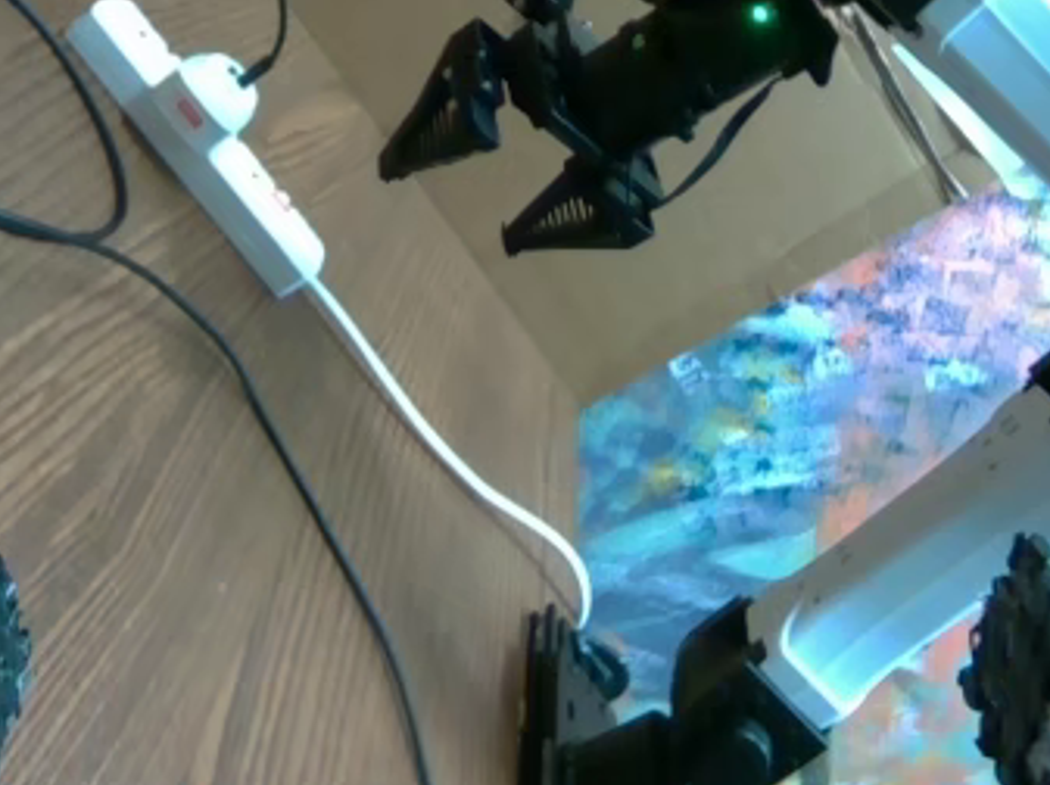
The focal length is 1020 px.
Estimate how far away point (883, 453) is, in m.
1.13
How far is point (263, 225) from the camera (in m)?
0.62
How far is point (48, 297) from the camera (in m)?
0.45
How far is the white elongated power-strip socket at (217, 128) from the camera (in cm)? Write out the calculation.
Actual size ≈ 6.5 cm
Edge pixels: (172, 167), (256, 97)
Apparent size = √((256 − 172)² + (167 − 97)²) = 109 px
Depth = focal length × actual size ÷ apparent size = 1020 × 6.5 ÷ 109 = 60.8 cm
